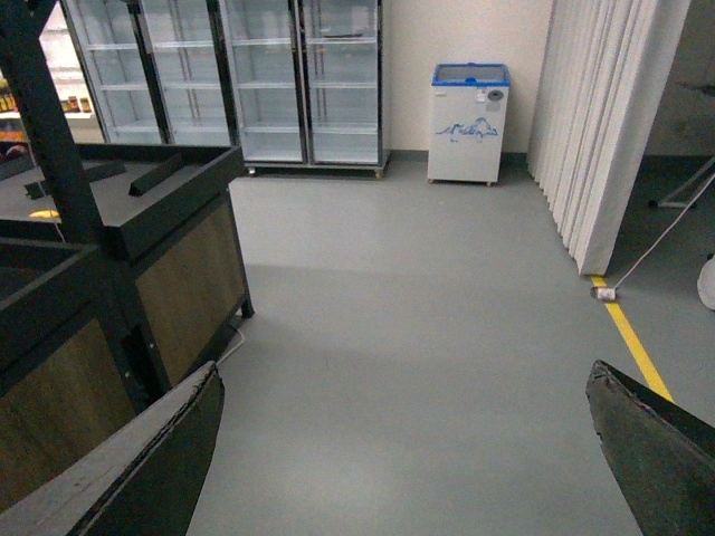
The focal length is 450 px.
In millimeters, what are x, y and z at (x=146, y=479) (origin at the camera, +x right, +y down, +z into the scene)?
(-34, 33, 71)

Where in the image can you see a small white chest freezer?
(469, 123)

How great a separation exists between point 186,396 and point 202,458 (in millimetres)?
15

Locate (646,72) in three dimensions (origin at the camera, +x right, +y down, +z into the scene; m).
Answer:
(0.934, -0.654, 1.429)

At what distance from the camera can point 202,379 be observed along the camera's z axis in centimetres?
9.0

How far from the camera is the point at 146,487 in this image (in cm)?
7.1

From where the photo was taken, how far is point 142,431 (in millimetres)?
75

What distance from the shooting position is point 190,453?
84 mm

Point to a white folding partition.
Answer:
[603, 123]

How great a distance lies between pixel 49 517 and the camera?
59mm

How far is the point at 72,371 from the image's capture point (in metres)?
0.850

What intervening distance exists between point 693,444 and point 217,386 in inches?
3.50

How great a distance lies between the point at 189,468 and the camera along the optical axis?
3.33 inches

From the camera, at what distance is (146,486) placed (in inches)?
2.81
